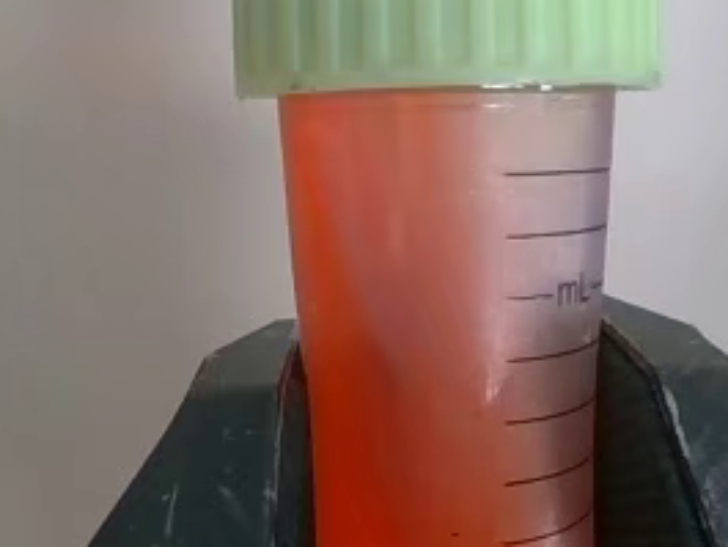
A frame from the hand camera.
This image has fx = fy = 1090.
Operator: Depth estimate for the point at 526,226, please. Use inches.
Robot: 3.0 in
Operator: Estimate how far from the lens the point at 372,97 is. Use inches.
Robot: 3.0 in
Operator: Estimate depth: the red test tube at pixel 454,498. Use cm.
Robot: 7.9 cm
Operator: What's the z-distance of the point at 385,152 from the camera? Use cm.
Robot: 7.6 cm
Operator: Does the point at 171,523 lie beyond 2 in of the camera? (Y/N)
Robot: Y
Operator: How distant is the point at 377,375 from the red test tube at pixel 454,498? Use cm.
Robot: 1.1 cm
